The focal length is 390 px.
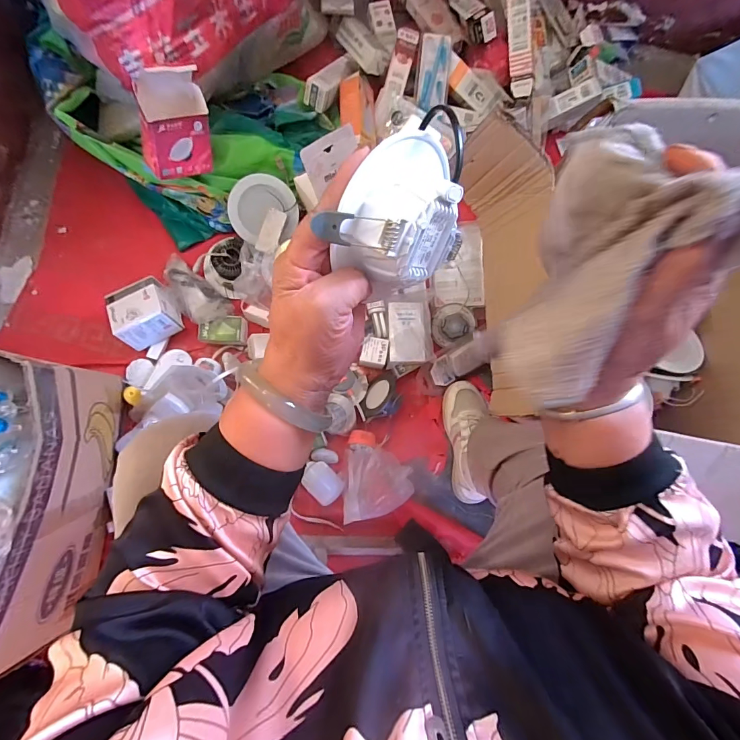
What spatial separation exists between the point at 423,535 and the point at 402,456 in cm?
42.2

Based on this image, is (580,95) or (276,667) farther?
(580,95)

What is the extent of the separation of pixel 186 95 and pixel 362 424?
0.665 metres

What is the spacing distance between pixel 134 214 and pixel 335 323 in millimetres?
878

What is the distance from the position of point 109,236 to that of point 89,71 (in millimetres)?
309

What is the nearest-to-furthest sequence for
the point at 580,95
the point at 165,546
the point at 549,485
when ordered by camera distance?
the point at 165,546 → the point at 549,485 → the point at 580,95

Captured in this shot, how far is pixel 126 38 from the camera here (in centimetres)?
60.9

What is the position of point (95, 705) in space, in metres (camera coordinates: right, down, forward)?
(-0.128, 0.156, 0.180)

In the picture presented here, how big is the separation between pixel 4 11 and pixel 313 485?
105.2 centimetres

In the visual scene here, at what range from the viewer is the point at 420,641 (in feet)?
0.729

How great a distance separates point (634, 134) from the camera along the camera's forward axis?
196mm

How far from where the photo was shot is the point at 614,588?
276 millimetres

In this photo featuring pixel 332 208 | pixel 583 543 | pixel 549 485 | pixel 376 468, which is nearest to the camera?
pixel 332 208

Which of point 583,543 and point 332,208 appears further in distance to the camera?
point 583,543

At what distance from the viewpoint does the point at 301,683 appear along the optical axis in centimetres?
21.2

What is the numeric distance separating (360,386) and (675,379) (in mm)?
594

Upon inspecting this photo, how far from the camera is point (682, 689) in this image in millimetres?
190

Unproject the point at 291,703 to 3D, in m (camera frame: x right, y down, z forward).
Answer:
(-0.041, 0.173, 0.201)

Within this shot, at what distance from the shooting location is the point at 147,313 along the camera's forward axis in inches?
27.44

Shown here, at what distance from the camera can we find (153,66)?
2.014ft

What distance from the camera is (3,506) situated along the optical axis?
468 mm

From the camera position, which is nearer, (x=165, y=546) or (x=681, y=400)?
(x=165, y=546)

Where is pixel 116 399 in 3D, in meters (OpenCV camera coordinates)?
(-0.464, 0.055, 0.708)
